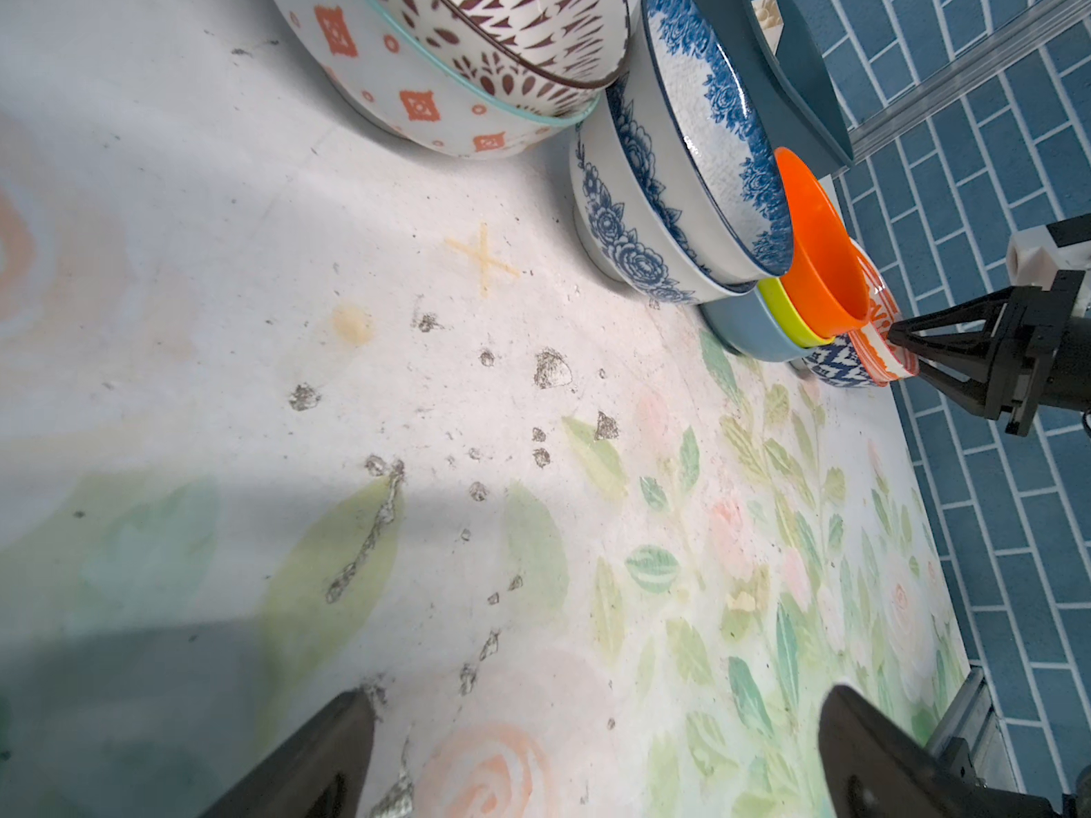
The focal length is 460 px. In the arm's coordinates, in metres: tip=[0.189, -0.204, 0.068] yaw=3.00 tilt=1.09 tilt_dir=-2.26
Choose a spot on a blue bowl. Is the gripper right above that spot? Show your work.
Blue bowl: pixel (739, 318)
Where the gripper would land: (446, 678)
Error right in the picture ≈ 0.154 m
Error up in the picture ≈ 0.175 m
Picture right, in the arm's axes = (cos(yaw), sin(yaw)) = (cos(3.00), sin(3.00)) = (-0.990, 0.141)
Picture up, in the arm's axes = (-sin(yaw), cos(yaw)) = (-0.141, -0.990)
Move = error right * picture right + error up * picture up = 0.154 * (-0.990, 0.141) + 0.175 * (-0.141, -0.990) = (-0.177, -0.152) m
New position = tip + move = (0.189, -0.204) + (-0.177, -0.152) = (0.012, -0.356) m
Distance to move = sqrt((-0.177)^2 + (-0.152)^2) = 0.233 m
Lined up (within 0.02 m)? 0.233 >= 0.02, so no
